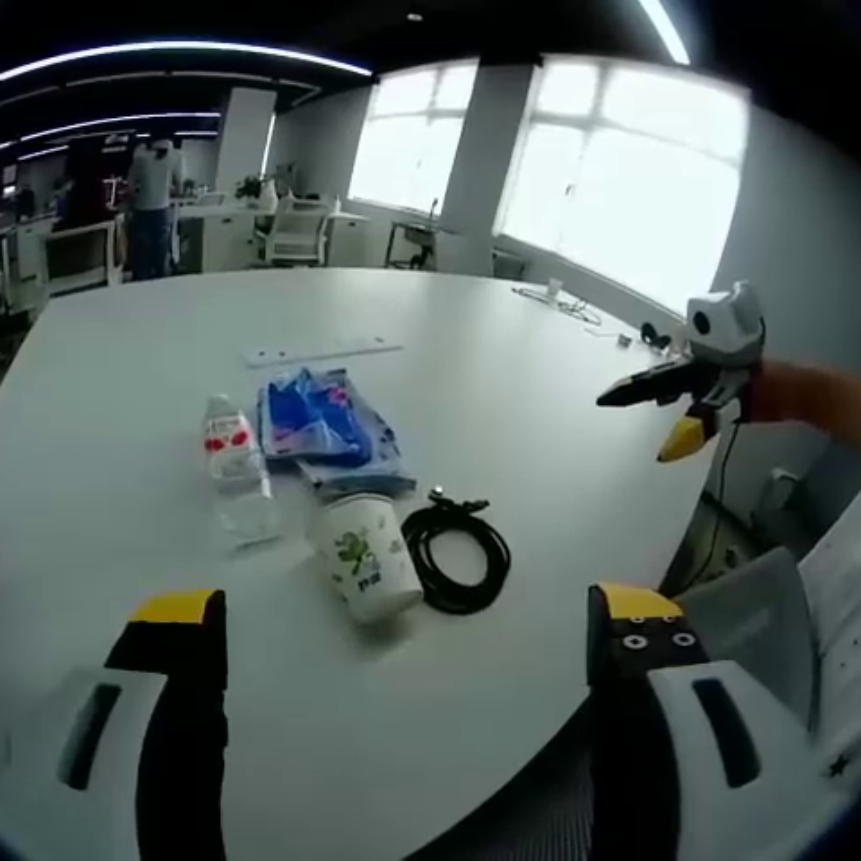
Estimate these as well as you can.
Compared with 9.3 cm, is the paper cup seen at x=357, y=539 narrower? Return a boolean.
true
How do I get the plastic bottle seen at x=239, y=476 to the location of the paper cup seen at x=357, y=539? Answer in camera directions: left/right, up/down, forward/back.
right: 10.4 cm, down: 3.8 cm, back: 3.3 cm
